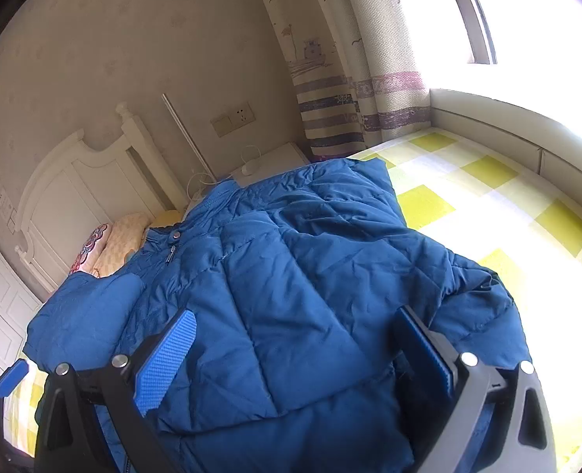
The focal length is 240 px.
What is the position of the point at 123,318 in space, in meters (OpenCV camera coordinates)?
(-0.170, 0.081, 0.191)

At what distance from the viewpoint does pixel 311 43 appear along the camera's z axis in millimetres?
526

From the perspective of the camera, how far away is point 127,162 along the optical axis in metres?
0.862

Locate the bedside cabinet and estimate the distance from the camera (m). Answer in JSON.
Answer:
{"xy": [273, 157], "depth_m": 0.923}

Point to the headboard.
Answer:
(61,188)

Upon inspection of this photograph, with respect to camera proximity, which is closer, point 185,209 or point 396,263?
point 396,263

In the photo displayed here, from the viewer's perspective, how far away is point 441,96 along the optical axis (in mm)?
264

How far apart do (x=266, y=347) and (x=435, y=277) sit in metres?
0.098

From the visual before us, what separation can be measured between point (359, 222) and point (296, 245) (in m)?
0.045

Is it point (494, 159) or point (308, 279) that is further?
point (494, 159)

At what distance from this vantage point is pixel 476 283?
0.096 metres

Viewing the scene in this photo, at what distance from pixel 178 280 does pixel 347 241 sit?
0.145 m

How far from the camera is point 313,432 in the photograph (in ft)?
0.271

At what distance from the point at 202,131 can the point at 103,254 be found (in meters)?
0.664

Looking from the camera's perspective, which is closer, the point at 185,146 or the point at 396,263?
the point at 396,263

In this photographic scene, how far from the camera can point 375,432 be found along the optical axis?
2.88 inches

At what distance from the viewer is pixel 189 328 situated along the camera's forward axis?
0.359 feet

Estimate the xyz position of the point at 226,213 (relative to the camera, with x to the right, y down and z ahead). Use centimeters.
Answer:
(-8.1, -2.8, 29.4)

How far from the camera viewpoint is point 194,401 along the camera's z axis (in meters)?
0.109

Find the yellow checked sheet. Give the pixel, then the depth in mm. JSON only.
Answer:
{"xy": [472, 204], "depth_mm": 176}

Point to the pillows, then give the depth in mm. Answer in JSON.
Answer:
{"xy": [116, 243], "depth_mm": 821}
